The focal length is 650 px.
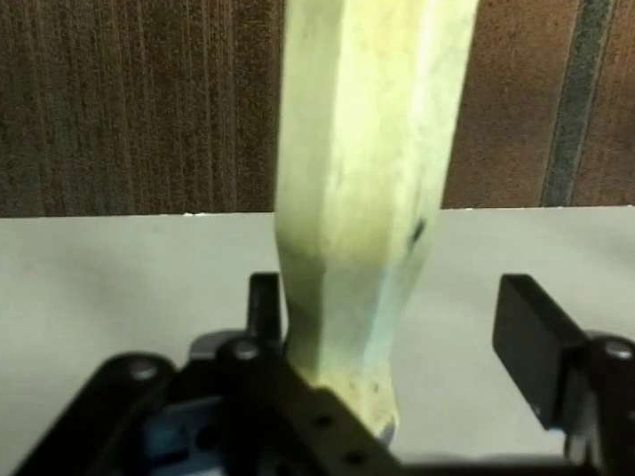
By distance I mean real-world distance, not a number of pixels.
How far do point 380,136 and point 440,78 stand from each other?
0.014 m

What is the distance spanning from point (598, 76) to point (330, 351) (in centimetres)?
111.1

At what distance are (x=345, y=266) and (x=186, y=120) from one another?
0.880 metres

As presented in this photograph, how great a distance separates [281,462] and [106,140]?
0.929 meters

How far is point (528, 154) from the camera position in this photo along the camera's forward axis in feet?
3.767

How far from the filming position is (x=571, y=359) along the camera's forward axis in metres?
0.134

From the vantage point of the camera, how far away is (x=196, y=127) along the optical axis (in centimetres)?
97.6

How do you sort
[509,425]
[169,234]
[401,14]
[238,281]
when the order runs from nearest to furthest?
[401,14] → [509,425] → [238,281] → [169,234]

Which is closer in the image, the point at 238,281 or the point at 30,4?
the point at 238,281

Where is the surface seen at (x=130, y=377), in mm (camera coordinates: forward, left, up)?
(110, 32, -24)

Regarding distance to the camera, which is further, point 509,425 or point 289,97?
point 509,425

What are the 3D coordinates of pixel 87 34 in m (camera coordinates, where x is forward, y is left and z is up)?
(0.880, 0.318, 0.282)

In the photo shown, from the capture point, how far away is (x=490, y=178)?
45.29 inches

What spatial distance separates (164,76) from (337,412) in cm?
90.1

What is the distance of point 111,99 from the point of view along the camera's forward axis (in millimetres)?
927

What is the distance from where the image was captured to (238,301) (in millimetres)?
313

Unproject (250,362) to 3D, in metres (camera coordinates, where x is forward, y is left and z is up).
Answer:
(0.118, 0.012, -0.023)

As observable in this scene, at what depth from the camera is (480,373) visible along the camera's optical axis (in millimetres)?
289

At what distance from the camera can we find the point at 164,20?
898mm

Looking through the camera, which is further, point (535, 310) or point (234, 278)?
point (234, 278)

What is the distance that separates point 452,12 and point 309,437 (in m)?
0.073

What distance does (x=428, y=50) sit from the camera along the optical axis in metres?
0.111

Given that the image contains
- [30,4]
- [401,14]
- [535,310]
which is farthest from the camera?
[30,4]
